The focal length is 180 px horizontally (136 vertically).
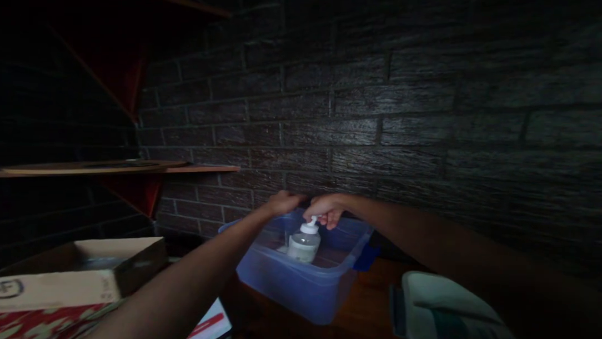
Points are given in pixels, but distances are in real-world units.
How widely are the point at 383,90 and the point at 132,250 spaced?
1074mm

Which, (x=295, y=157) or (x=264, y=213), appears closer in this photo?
(x=264, y=213)

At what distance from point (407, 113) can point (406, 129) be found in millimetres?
52

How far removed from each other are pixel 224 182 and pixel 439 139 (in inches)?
30.60

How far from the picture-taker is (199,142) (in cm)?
79.0

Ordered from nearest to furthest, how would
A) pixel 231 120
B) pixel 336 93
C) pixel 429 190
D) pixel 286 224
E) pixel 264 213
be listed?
pixel 264 213 < pixel 429 190 < pixel 336 93 < pixel 286 224 < pixel 231 120

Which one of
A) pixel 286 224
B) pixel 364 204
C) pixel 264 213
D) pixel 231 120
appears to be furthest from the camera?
pixel 231 120

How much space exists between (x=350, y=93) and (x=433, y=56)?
0.211 metres

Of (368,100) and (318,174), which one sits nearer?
(368,100)

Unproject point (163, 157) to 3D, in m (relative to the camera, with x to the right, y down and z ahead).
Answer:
(-0.636, -0.074, 0.927)

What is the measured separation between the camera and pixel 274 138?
62.5cm

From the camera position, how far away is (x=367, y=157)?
19.67 inches

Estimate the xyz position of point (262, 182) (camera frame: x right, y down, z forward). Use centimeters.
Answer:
(-14.2, 6.7, 69.0)

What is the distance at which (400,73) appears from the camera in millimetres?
421

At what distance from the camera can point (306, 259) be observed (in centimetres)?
39.2

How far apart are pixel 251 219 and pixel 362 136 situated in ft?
1.319

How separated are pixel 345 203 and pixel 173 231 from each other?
3.729 ft

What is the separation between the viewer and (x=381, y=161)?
481 millimetres

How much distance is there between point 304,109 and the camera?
0.560 meters

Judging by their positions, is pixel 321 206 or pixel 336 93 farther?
pixel 336 93

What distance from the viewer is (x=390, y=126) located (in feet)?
1.496

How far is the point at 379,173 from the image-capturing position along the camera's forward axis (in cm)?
49.0

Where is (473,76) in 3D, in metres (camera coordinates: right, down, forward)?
(0.390, -0.279, 0.353)
